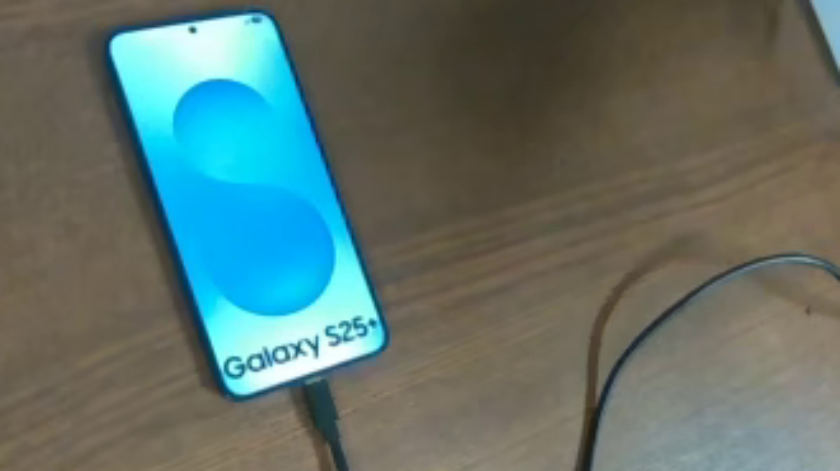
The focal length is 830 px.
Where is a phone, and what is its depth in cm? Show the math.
Location: (276, 278)
Opposite edges: (188, 22), (310, 378)
Size in pixels = √((310 − 188)² + (378 − 22)²) = 376 px
Physical size ≈ 15.9 cm
Distance = focal length × physical size / size in pixels = 830 × 15.9 / 376 = 35.1 cm
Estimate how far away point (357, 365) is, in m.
0.358
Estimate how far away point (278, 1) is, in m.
0.374
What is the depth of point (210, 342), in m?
0.329
